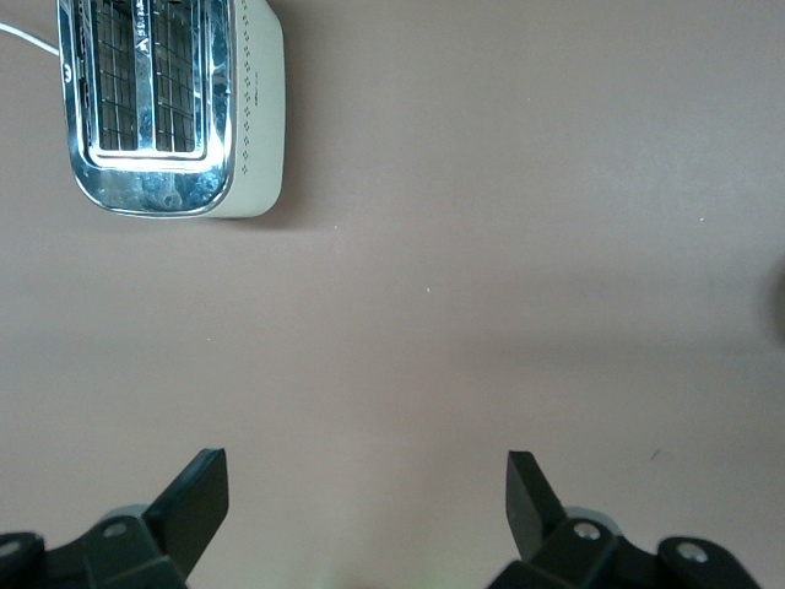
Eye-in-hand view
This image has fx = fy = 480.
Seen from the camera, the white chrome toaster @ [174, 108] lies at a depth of 448 mm.
